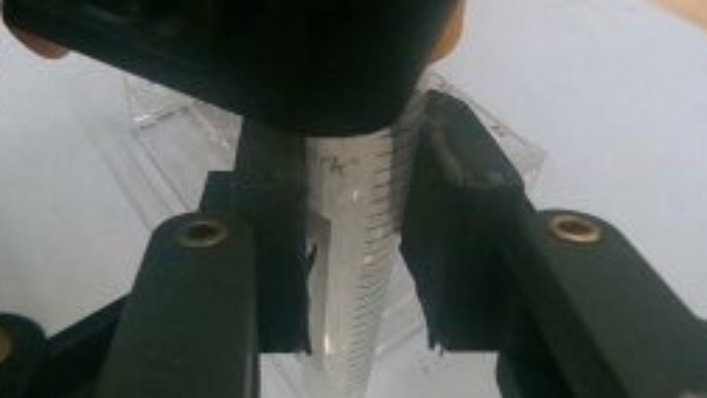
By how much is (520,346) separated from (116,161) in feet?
0.743

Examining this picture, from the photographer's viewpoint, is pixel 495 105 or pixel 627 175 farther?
pixel 495 105

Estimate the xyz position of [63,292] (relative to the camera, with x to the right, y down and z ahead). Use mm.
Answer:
(-107, 35, 221)

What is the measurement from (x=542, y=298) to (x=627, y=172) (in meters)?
0.246

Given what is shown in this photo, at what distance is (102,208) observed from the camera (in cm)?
24.8

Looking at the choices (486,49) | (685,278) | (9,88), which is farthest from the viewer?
(486,49)

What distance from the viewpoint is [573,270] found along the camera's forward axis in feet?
0.223

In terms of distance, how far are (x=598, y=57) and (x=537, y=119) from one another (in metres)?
0.071

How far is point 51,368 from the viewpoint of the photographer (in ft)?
0.196

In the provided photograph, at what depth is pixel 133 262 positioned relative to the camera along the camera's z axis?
0.233 meters

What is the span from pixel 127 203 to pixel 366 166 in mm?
195

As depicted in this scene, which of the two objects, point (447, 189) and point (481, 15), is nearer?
point (447, 189)

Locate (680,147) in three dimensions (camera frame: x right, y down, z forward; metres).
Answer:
(0.157, -0.026, 0.304)

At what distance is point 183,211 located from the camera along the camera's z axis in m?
0.252

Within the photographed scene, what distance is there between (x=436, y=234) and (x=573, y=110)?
257 millimetres

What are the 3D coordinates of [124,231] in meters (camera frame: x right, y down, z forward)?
(-0.092, 0.013, 0.242)

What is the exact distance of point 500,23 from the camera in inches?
14.14

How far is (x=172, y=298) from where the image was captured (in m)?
0.060

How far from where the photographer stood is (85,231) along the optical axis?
0.239m

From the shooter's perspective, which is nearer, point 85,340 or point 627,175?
point 85,340

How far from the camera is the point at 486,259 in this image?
0.081 m

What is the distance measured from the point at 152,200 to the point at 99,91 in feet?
0.257

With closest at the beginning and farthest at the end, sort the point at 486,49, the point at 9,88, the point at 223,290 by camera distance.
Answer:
the point at 223,290
the point at 9,88
the point at 486,49
